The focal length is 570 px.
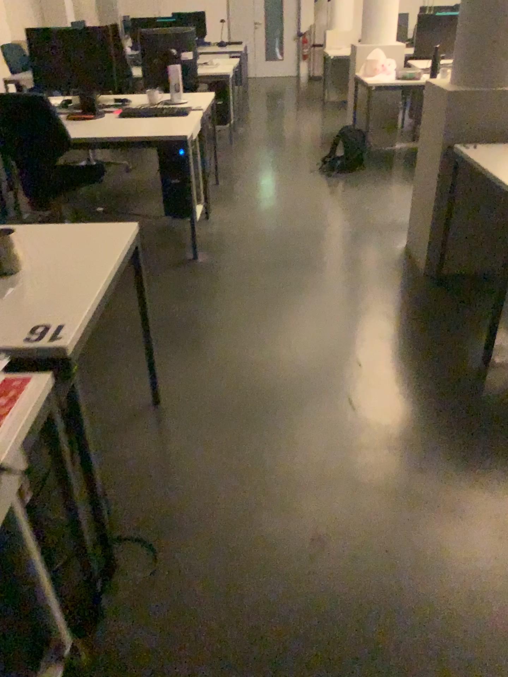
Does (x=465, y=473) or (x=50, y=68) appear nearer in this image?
(x=465, y=473)

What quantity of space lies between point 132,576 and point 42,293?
800 millimetres

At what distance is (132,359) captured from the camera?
2.51m

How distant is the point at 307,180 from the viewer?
4891 millimetres

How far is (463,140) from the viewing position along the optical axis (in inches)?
112

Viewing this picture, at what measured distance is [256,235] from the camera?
3.81m

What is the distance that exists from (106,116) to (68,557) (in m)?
2.83

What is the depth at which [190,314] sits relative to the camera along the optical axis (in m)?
2.85

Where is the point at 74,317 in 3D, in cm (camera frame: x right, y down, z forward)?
(-41, -3, 130)

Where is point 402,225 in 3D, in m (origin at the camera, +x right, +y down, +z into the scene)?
(1.05, -0.75, 3.96)

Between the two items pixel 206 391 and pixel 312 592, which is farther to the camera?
pixel 206 391

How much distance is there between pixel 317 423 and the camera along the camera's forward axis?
210 centimetres

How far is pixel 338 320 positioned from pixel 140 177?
9.57 ft

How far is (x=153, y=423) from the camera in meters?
2.11

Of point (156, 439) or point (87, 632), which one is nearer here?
point (87, 632)

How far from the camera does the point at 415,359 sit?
245 cm

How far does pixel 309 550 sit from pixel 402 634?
1.08 feet

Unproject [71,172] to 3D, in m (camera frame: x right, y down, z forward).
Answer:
(-1.11, -0.97, 3.44)

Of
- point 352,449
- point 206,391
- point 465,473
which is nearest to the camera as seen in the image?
point 465,473

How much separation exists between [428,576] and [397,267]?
2110mm

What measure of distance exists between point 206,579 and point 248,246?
2446mm

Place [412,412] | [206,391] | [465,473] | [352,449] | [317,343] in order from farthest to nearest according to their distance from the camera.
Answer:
1. [317,343]
2. [206,391]
3. [412,412]
4. [352,449]
5. [465,473]

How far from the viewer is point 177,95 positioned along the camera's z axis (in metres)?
3.97
